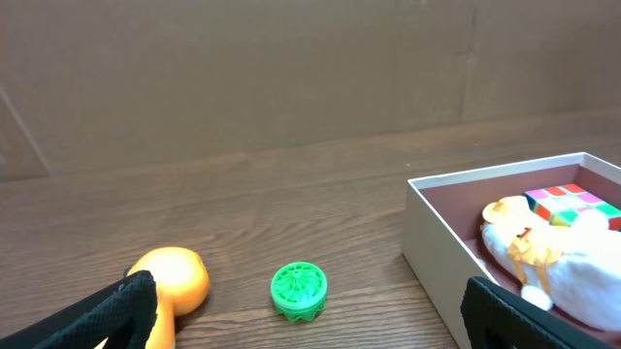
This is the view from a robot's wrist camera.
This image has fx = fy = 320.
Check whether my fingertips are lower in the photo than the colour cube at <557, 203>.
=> Yes.
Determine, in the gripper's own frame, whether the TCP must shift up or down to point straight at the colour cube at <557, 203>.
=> To aim directly at the colour cube at <557, 203>, the end effector must shift, in its own frame, down.
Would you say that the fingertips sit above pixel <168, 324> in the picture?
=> Yes.
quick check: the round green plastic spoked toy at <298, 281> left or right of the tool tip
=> Confirmed: left.
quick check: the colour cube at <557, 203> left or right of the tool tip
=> Confirmed: right.
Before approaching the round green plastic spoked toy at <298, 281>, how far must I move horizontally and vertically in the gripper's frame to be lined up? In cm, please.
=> Shift 1.1 cm to the left and 14.1 cm down.
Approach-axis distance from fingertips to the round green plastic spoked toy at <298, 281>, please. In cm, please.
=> About 14.5 cm along the axis.
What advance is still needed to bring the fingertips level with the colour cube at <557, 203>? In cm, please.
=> The colour cube at <557, 203> is 19.0 cm ahead.
